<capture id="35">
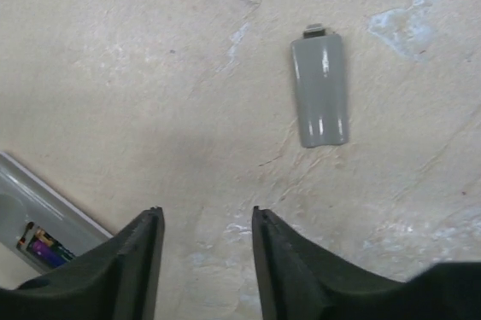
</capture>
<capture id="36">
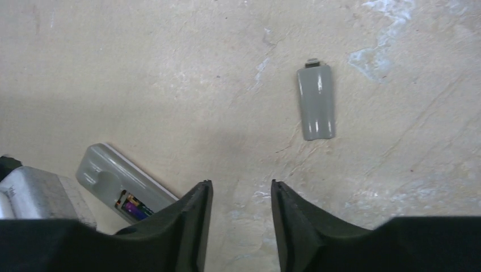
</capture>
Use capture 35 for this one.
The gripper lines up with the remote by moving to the left.
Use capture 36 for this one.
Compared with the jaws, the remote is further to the left in the image.
